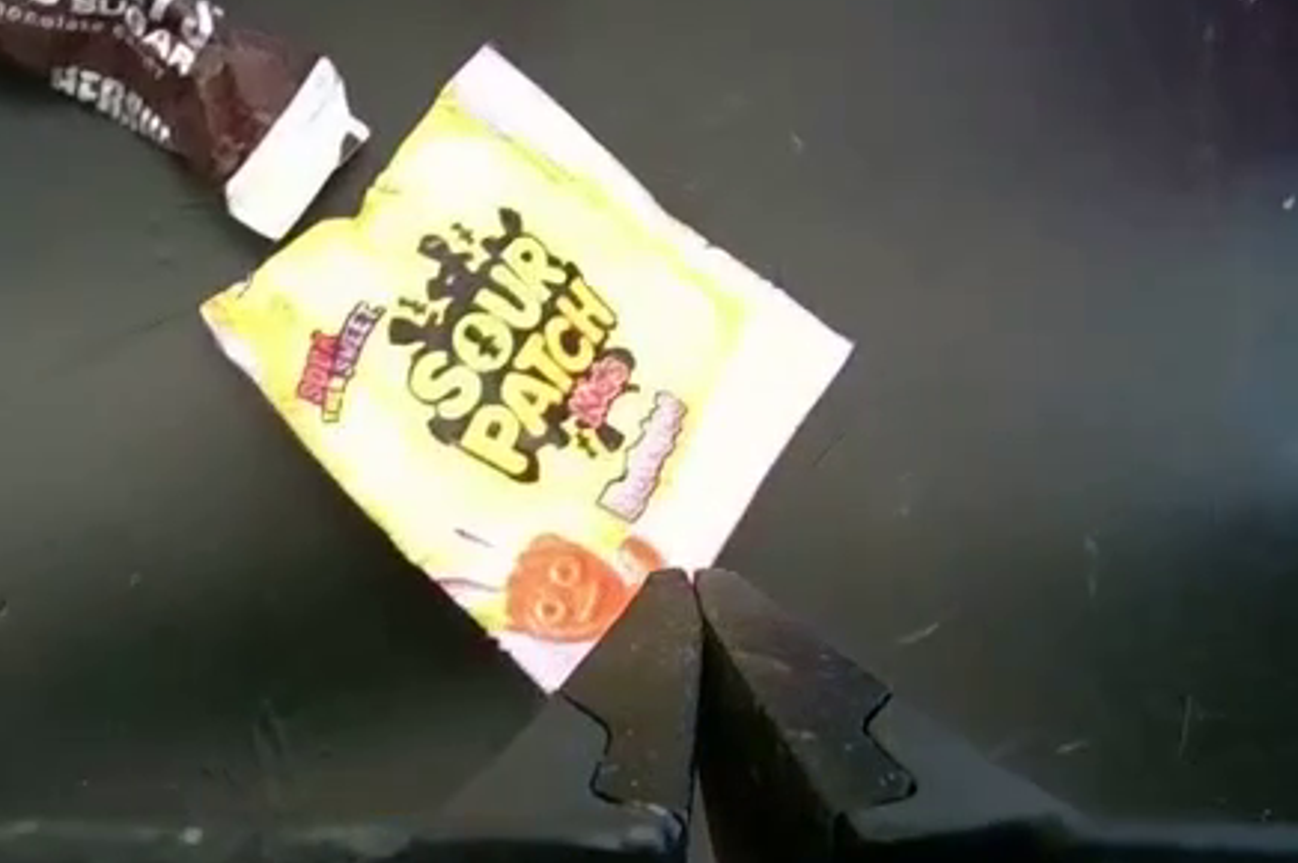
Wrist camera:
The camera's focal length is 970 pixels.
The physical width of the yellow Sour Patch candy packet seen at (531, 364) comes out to 3.1 inches.
